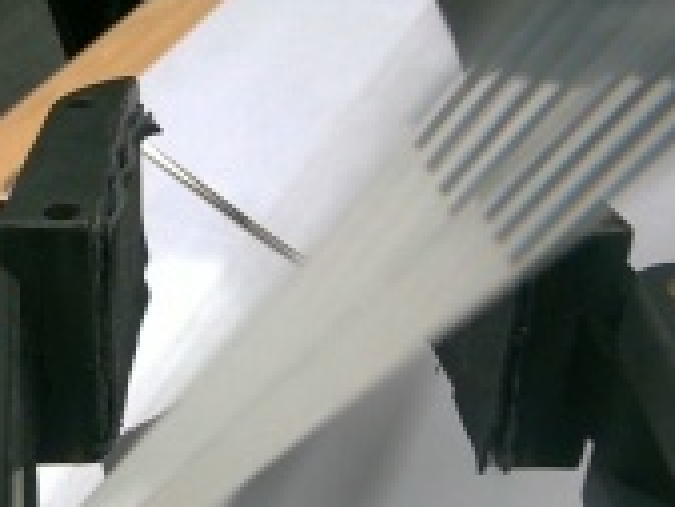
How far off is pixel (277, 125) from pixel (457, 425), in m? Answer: 0.226 m
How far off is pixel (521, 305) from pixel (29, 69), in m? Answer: 2.291 m
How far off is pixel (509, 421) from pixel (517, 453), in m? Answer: 0.004 m
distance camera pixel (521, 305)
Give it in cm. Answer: 9.0 cm
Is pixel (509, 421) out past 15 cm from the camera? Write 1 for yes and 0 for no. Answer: 0
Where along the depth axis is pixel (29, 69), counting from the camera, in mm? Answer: 2171 mm
